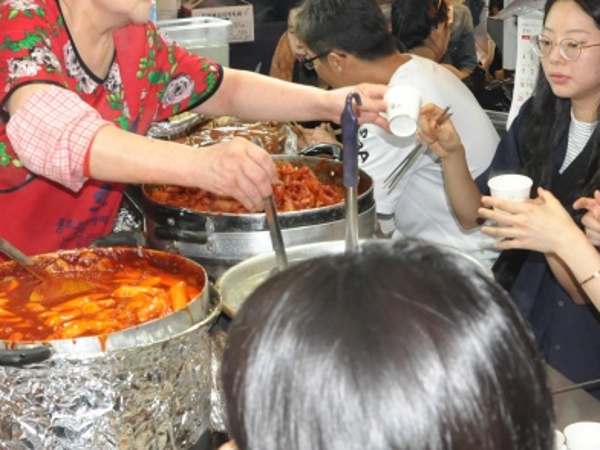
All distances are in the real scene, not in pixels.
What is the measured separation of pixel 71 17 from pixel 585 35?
1.51m

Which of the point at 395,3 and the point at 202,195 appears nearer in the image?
the point at 202,195

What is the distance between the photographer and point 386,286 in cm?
95

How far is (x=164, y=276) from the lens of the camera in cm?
206

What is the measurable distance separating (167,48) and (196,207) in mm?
490

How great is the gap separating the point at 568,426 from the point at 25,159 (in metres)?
1.23

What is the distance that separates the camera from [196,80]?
9.66 ft

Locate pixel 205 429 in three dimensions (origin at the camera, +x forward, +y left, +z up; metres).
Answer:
(1.72, 0.16, -0.34)

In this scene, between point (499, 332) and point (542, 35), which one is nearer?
point (499, 332)

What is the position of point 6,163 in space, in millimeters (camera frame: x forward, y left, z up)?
(2505, 735, 155)

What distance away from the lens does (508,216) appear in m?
2.43

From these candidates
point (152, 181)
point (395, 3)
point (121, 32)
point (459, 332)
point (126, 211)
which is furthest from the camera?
point (395, 3)

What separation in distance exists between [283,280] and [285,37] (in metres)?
5.39

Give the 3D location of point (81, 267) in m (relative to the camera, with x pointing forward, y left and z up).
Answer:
(2.11, 0.46, -0.09)

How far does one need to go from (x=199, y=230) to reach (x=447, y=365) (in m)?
1.49

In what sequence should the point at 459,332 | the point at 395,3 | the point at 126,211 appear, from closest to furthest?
the point at 459,332, the point at 126,211, the point at 395,3

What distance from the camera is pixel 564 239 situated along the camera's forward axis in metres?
2.42

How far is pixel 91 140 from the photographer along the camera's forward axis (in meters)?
2.14

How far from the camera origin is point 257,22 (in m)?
7.91

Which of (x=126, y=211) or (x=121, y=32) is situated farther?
(x=126, y=211)

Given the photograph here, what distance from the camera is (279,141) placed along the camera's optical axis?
3.75 m

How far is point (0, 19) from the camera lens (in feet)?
7.84

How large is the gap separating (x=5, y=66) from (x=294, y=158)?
40.4 inches
